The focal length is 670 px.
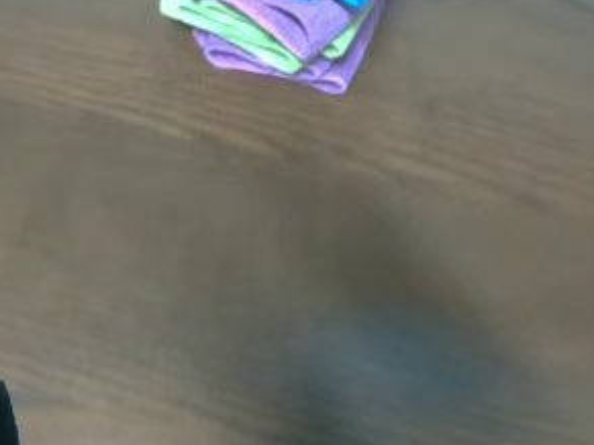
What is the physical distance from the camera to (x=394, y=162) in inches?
17.55

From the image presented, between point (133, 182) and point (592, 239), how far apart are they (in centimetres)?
29.7

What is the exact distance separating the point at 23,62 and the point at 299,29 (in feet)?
0.647

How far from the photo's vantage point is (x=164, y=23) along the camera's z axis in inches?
19.38

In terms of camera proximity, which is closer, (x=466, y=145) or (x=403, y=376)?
(x=403, y=376)

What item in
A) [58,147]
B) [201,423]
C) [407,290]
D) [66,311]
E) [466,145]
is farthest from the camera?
[466,145]

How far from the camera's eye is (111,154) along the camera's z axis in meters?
0.425

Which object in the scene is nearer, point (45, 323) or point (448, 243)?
point (45, 323)

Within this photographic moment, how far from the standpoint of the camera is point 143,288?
1.242 ft

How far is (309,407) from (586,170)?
260mm

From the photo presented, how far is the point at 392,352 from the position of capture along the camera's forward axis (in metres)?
0.373

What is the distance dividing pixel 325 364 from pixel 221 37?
0.234m

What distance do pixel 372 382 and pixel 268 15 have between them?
0.228 meters

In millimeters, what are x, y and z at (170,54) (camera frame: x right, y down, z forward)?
(-91, -122, 476)

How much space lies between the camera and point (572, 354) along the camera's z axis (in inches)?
15.10

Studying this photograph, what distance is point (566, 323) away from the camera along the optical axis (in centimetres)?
39.3

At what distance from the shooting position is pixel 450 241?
1.365 ft

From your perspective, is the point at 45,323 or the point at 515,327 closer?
the point at 45,323

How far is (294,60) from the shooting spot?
43.4 centimetres

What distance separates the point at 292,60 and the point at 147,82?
4.12 inches

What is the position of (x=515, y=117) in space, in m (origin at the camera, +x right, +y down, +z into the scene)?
(0.161, -0.078, 0.480)

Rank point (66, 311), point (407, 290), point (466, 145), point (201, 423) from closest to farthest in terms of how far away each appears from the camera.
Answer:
1. point (201, 423)
2. point (66, 311)
3. point (407, 290)
4. point (466, 145)

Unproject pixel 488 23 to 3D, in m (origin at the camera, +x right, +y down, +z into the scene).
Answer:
(0.158, -0.164, 0.533)
